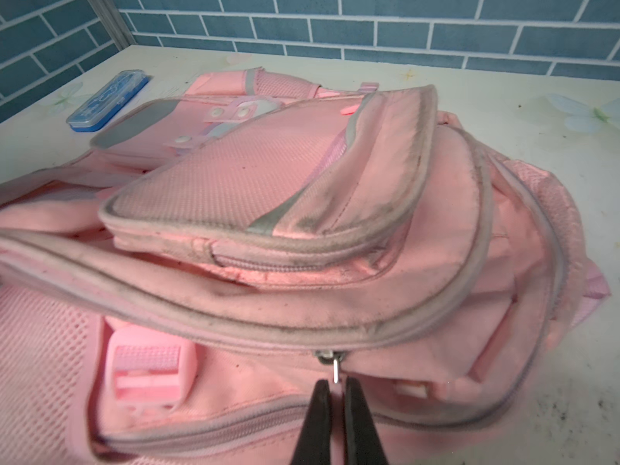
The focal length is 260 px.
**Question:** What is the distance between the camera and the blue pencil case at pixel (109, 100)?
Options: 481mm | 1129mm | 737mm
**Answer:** 481mm

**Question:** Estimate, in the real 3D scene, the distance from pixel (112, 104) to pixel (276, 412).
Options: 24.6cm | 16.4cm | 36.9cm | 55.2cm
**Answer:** 55.2cm

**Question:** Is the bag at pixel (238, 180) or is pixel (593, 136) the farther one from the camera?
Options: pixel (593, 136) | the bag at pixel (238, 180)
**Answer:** pixel (593, 136)

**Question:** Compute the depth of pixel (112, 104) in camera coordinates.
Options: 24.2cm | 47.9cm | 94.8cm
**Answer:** 47.9cm

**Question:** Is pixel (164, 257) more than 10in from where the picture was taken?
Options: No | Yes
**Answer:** No

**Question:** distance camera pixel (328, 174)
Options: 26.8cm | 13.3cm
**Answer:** 13.3cm

